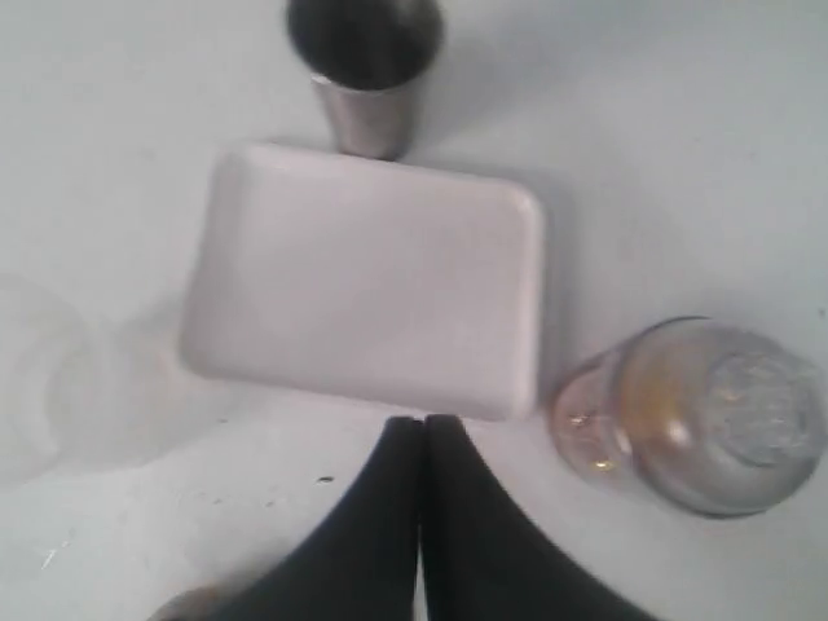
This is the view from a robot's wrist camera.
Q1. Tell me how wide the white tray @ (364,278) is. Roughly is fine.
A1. Probably around 169 millimeters.

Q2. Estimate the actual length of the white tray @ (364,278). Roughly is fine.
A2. Roughly 239 millimeters.

